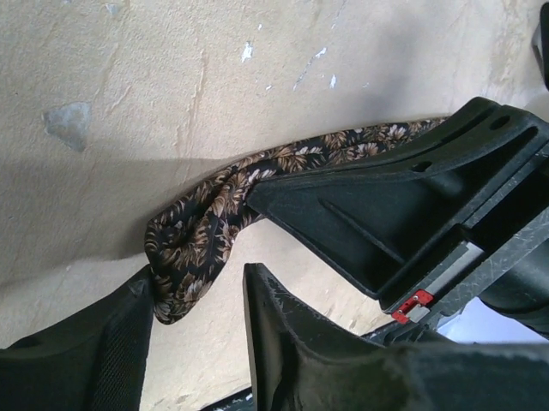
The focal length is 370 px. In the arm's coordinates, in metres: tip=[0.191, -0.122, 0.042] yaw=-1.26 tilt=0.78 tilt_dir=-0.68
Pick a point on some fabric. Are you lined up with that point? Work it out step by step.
Fabric: at (191, 233)
Where the gripper would land if lowered straight down: (195, 262)
Offset right in the picture ≈ 0.008 m
Offset up in the picture ≈ 0.007 m
Picture right, in the arm's axes = (cos(yaw), sin(yaw)) = (cos(-1.26), sin(-1.26)) = (0.306, -0.952)
Picture up, in the arm's axes = (-sin(yaw), cos(yaw)) = (0.952, 0.306)
Move = offset right · picture right + offset up · picture up = 0.008 · (0.306, -0.952) + 0.007 · (0.952, 0.306) = (0.009, -0.005) m
Target = tip + move = (0.191, -0.122) + (0.009, -0.005) = (0.200, -0.127) m
Length of the move = √(0.009² + (-0.005)²) = 0.010 m
Lined up (within 0.02 m)? 0.010 < 0.02, so yes
